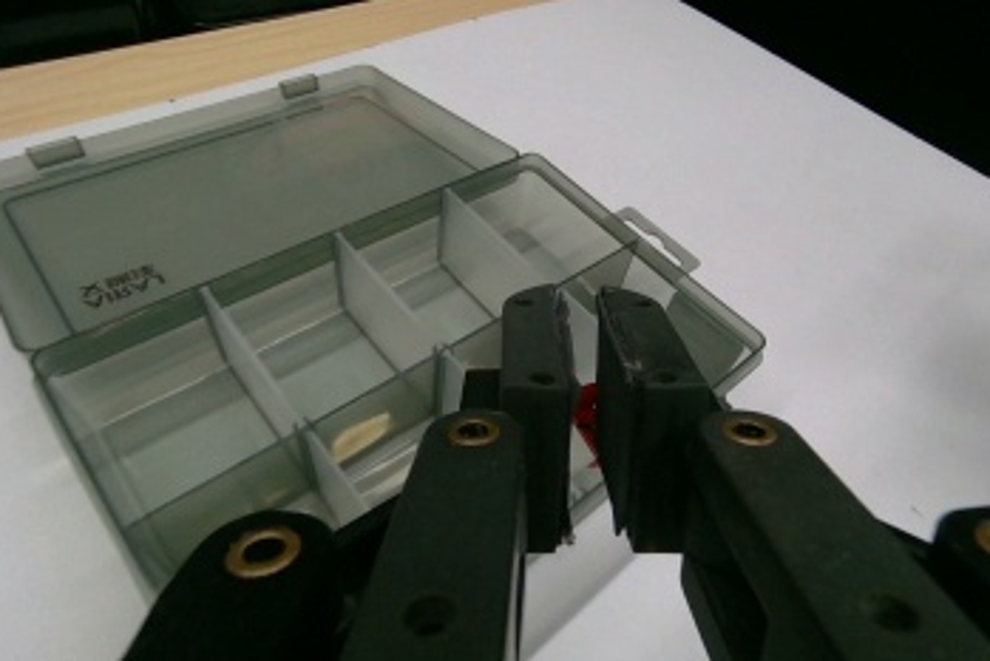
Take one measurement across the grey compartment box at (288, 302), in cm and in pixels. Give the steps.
Real size ≈ 19.8 cm
Opposite edges: (41, 385), (592, 201)
Apparent size = √((592 - 41)² + (385 - 201)²) = 581 px
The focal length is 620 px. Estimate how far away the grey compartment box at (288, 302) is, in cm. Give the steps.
Depth = focal length · real size / apparent size = 620 · 19.8 / 581 = 21.1 cm
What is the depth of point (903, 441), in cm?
25.8
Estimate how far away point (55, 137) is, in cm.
30.1
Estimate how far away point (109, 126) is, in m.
0.311
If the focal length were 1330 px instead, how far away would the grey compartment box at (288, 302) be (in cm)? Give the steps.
Depth = focal length · real size / apparent size = 1330 · 19.8 / 581 = 45.3 cm
